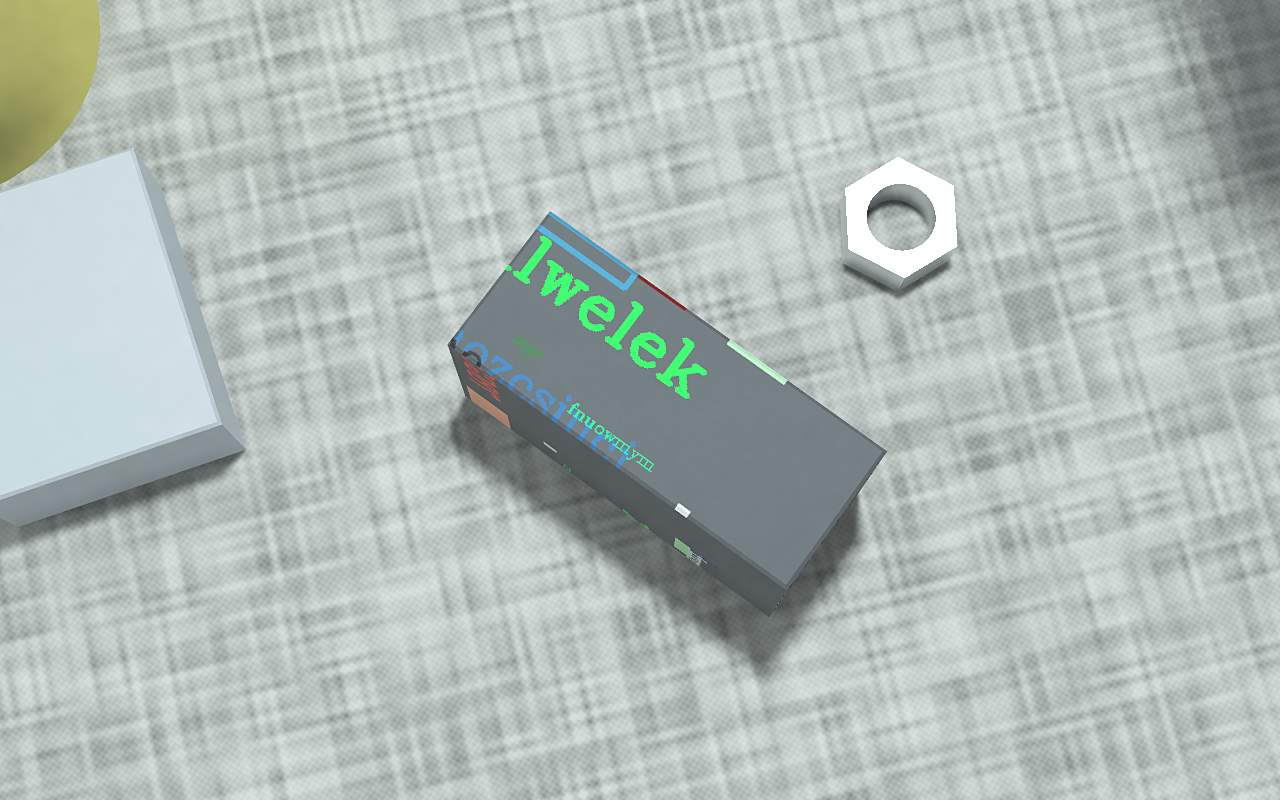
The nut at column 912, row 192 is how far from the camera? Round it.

Estimated at 53 cm.

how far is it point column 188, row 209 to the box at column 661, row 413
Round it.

14 cm

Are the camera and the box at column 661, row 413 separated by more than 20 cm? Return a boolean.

true

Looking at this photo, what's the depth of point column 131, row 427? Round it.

Its depth is about 49 cm.

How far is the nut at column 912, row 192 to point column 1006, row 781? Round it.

About 14 cm, straight-line.

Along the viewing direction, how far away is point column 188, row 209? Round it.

Close to 54 cm.

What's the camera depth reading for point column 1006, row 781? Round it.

That's 51 cm.

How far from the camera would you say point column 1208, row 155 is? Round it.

Approximately 54 cm.

